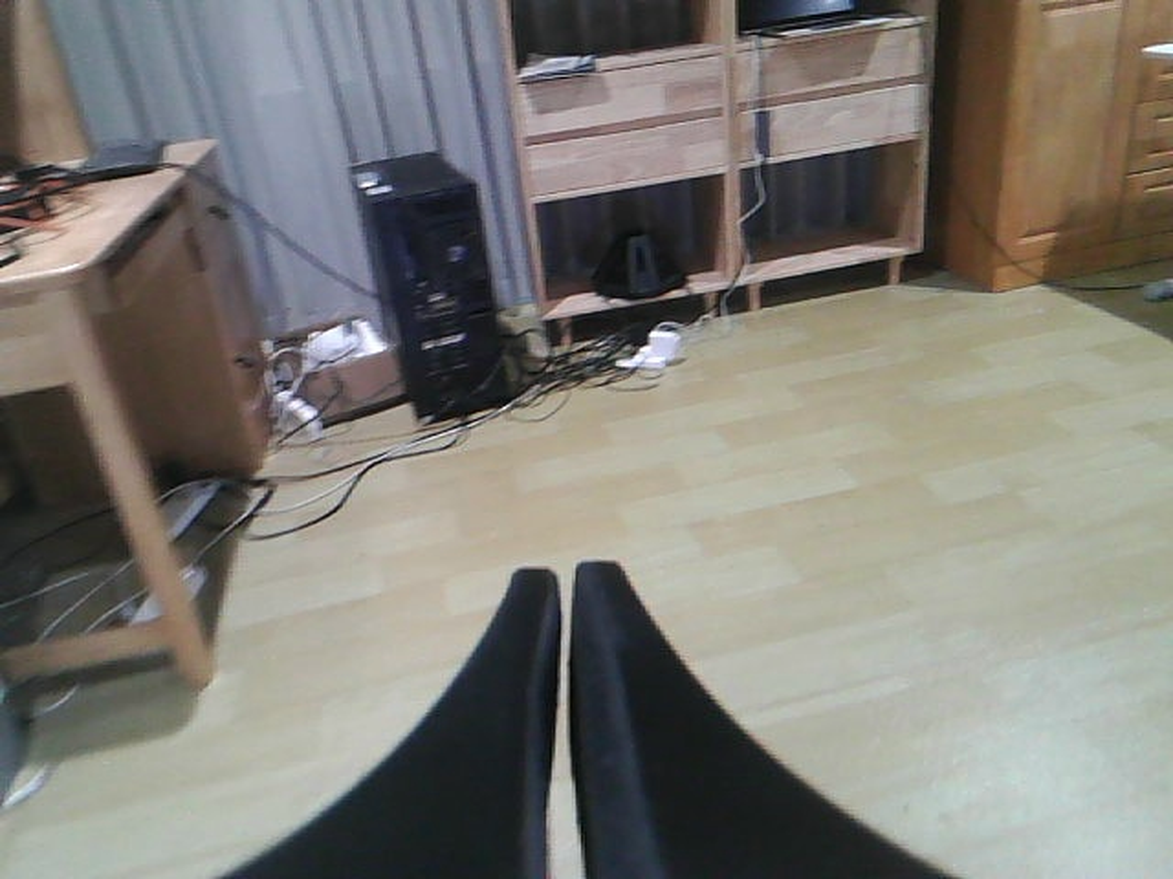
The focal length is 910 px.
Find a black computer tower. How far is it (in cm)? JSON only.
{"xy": [431, 275], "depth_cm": 217.1}
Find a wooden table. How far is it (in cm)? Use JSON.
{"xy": [110, 240], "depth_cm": 140.7}
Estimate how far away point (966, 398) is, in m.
2.117
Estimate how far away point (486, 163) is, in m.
2.799
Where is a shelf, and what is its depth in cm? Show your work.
Location: (633, 154)
Opposite edges: (521, 166), (924, 166)
Size in the image = 924 − 521 = 403 px
Real size ≈ 119.1 cm
Distance from the camera = focal length × real size / size in the image = 910 × 119.1 / 403 = 268.9 cm
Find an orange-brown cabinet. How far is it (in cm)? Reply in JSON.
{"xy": [1045, 149], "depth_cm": 250.4}
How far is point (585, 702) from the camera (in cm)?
9.4
